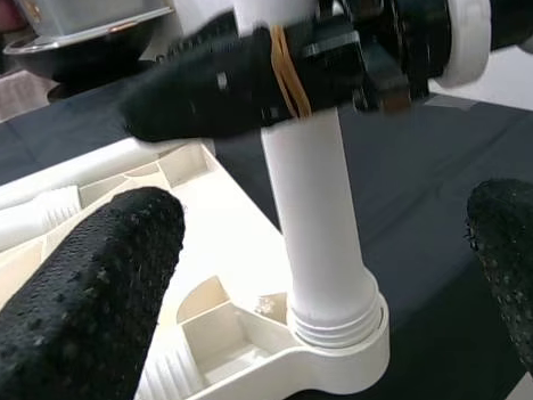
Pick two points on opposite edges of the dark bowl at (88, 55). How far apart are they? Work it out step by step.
Physical size ~ 24.6 cm
Edges: (19, 66), (145, 47)
Size in the image = sqrt((145 - 19)**2 + (66 - 47)**2) = 127 px
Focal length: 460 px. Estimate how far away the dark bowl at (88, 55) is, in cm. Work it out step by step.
Distance from the camera = focal length * physical size / size in the image = 460 * 24.6 / 127 = 89.1 cm
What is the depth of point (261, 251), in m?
0.325
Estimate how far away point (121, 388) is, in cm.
6.9
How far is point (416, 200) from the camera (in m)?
0.371
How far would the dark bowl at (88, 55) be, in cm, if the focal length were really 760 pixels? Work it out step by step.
Distance from the camera = focal length * physical size / size in the image = 760 * 24.6 / 127 = 147.2 cm
